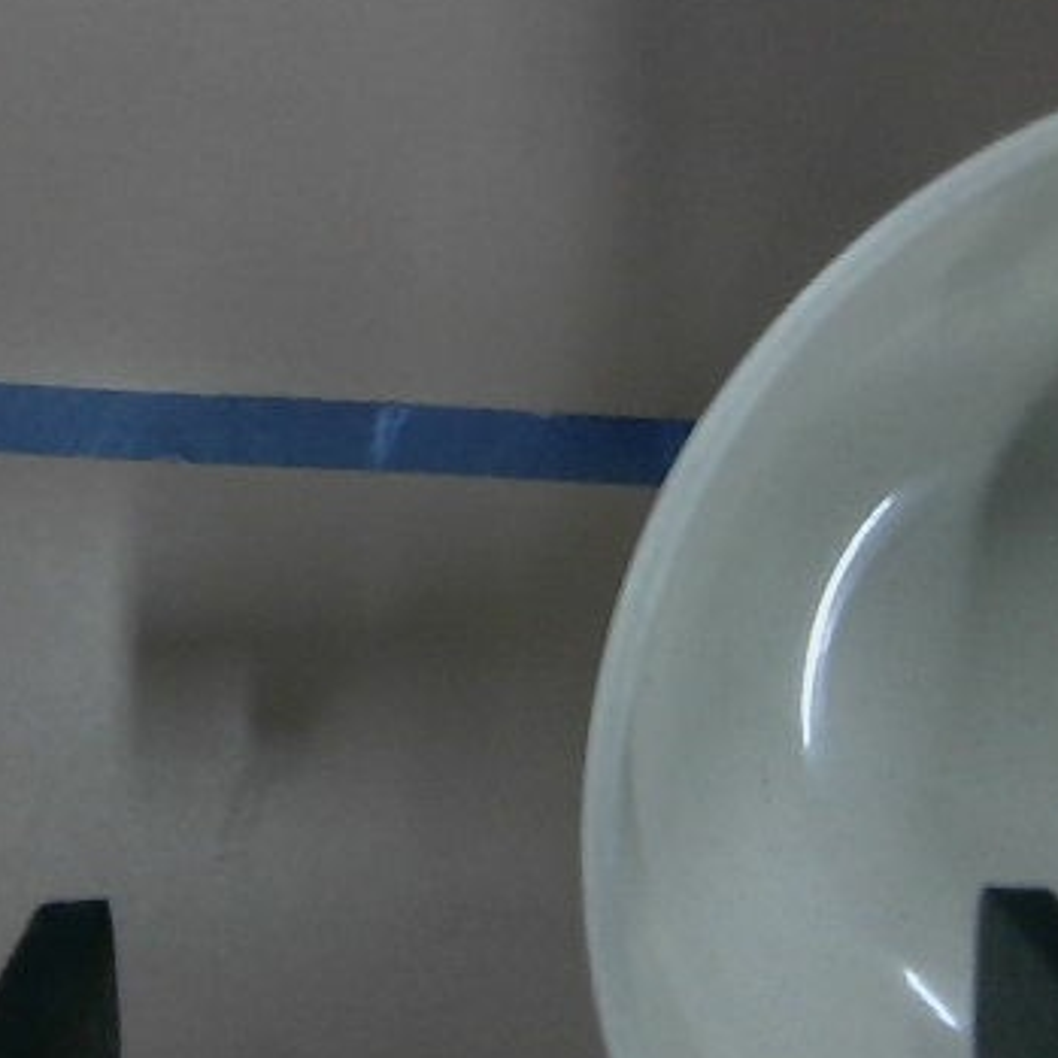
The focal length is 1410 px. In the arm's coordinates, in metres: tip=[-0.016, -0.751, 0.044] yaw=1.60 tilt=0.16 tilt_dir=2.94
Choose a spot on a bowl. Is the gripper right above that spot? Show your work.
Bowl: pixel (1007, 589)
Spot straight below the gripper: (505, 835)
Error right in the picture: about 0.069 m
Error up in the picture: about 0.034 m
Picture right, in the arm's axes = (cos(yaw), sin(yaw)) = (cos(1.60), sin(1.60)) = (-0.029, 1.000)
Picture up, in the arm's axes = (-sin(yaw), cos(yaw)) = (-1.000, -0.029)
Move = error right * picture right + error up * picture up = 0.069 * (-0.029, 1.000) + 0.034 * (-1.000, -0.029) = (-0.036, 0.068) m
Goal = tip + move = (-0.016, -0.751) + (-0.036, 0.068) = (-0.052, -0.683) m
Length of the move = sqrt((-0.036)^2 + 0.068^2) = 0.077 m
Lined up (within 0.02 m)? 0.077 >= 0.02, so no
